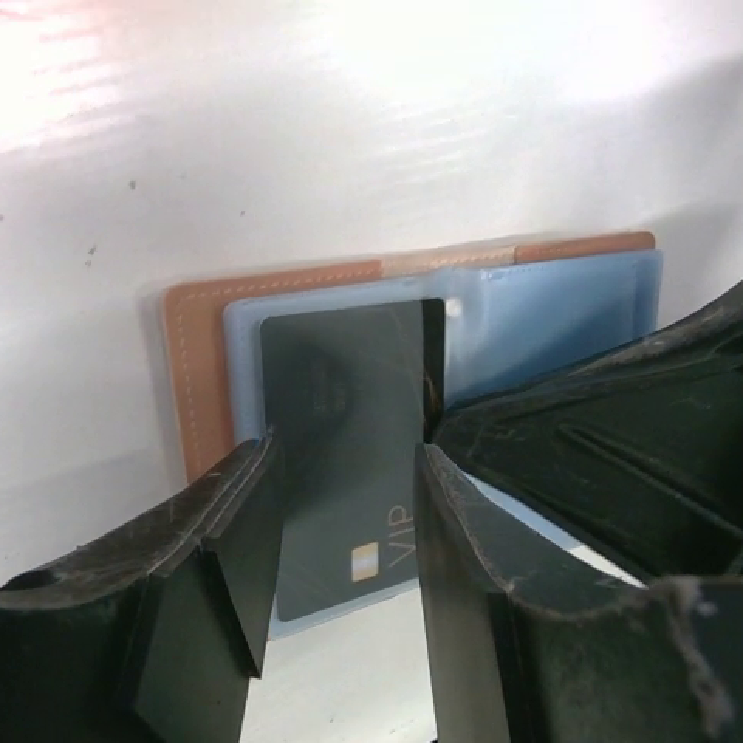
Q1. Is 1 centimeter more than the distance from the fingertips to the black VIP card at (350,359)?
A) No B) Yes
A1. A

